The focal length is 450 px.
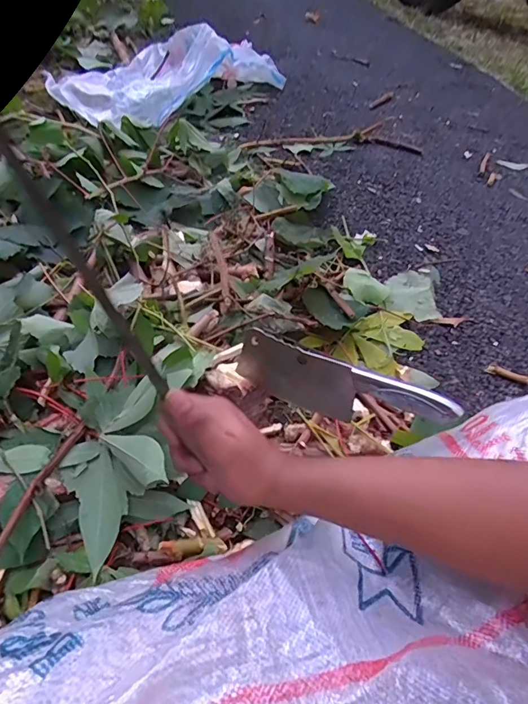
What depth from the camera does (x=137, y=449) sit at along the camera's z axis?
492mm

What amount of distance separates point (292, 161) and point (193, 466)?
1091 millimetres

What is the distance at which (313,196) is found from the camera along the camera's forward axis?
1056mm

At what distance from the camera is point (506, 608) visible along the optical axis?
1.253 ft

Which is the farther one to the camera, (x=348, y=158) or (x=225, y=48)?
(x=225, y=48)

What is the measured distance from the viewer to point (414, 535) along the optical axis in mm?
361

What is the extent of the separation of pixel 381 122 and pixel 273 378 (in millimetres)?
1164

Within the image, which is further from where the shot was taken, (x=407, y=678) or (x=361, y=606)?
(x=361, y=606)

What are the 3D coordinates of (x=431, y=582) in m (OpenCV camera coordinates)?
(0.154, 0.213, 0.412)

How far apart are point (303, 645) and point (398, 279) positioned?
772 millimetres

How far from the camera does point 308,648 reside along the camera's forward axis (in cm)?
32.1

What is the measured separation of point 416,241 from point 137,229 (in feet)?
2.109

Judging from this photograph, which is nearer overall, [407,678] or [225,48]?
[407,678]

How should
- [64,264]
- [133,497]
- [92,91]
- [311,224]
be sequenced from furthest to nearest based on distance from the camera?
1. [92,91]
2. [311,224]
3. [64,264]
4. [133,497]

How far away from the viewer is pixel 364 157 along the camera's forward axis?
4.297 ft

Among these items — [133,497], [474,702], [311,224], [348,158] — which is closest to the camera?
[474,702]

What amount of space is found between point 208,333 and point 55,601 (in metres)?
0.454

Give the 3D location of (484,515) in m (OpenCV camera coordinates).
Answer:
(0.168, 0.124, 0.339)

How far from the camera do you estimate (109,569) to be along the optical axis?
0.495 m

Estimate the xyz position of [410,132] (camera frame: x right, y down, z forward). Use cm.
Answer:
(47.1, -70.5, 143.6)

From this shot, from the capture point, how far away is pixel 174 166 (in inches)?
46.46

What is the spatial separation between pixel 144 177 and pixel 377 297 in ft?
2.141

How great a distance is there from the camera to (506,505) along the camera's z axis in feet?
1.094
